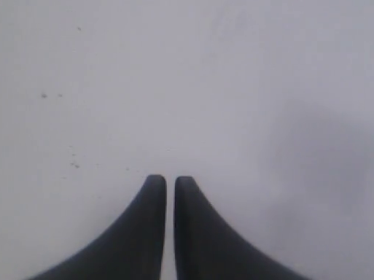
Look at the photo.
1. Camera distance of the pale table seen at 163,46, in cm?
62.7 cm
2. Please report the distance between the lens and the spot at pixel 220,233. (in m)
0.083 m
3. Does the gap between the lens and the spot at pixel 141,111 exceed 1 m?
no
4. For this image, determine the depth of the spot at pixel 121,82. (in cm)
62.1 cm
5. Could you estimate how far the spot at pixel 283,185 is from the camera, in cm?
65.3 cm
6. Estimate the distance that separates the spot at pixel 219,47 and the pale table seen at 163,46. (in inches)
4.0 in
